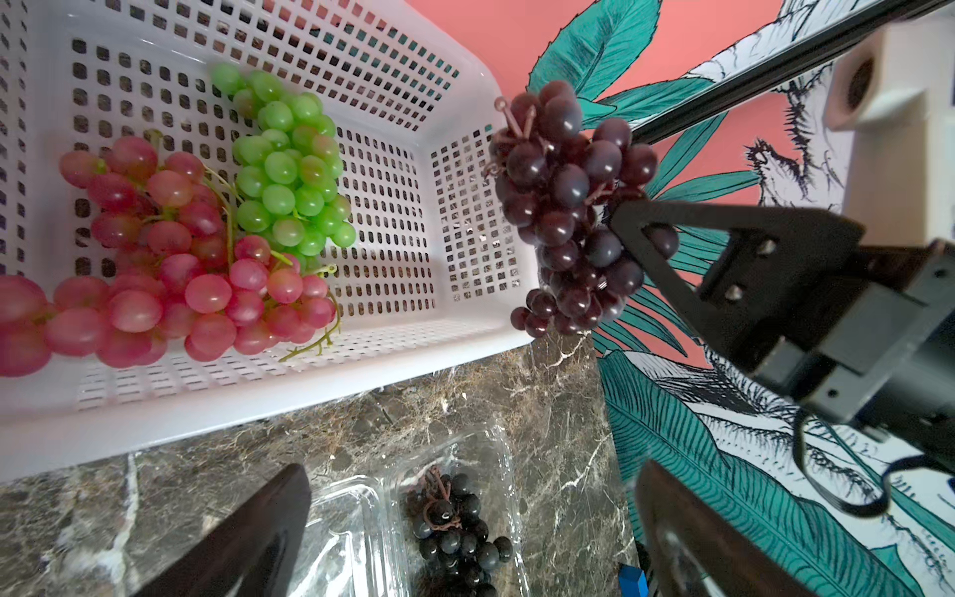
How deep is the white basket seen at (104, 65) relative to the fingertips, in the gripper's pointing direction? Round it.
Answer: Approx. 18 centimeters.
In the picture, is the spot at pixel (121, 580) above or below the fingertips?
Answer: Below.
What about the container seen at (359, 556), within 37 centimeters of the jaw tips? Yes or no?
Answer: Yes.
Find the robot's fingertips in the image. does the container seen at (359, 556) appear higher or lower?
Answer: Lower.
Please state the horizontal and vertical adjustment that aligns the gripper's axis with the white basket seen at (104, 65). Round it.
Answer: Left 22 centimeters, up 11 centimeters.
